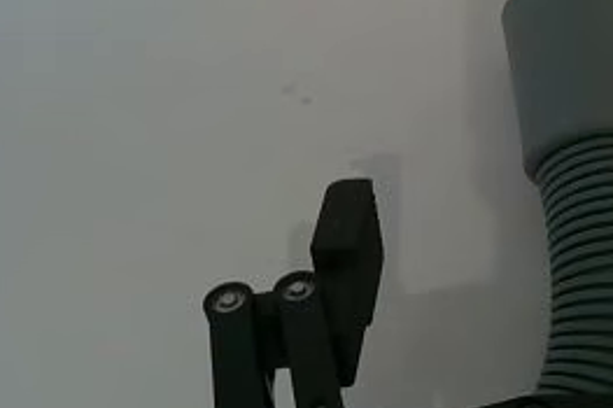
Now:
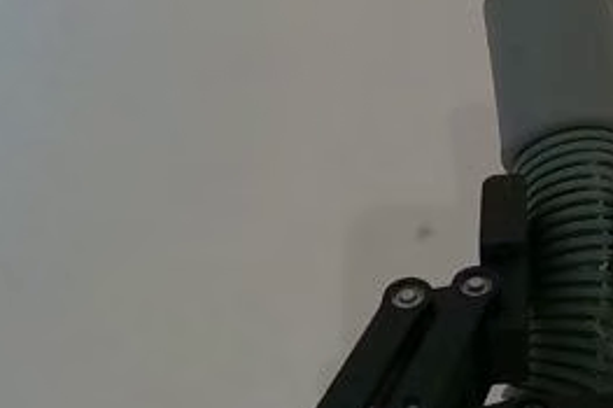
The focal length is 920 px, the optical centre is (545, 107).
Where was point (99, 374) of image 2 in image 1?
[112, 240]
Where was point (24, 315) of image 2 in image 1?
[12, 180]
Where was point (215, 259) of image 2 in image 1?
[235, 86]
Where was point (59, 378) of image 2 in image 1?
[65, 251]
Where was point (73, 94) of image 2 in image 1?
out of view
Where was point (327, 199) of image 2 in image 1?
out of view
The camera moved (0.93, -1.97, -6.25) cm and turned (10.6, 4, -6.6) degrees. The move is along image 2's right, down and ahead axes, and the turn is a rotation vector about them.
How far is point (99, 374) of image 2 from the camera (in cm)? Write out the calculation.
In image 1: (112, 240)
Lens distortion: small
With the camera's turn undone = (112, 240) rotated by (-10.6, -4, 6.6) degrees = (-13, 369)
Shift in x = -13 - 99 = -112 px
Pixels from centre = -13 - 545 = -558 px
Depth = (focal length · move right - pixels from centre · move ahead) / shift = (920 · 0.93 - (-558) · (-6.25)) / (-112) = (855.6 - 3487.5) / (-112) = -2631.9 / (-112) = 23.5 cm
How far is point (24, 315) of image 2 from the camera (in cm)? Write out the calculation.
In image 1: (12, 180)
Lens distortion: too large to triangulate
Depth by eye ≈ 24.4 cm
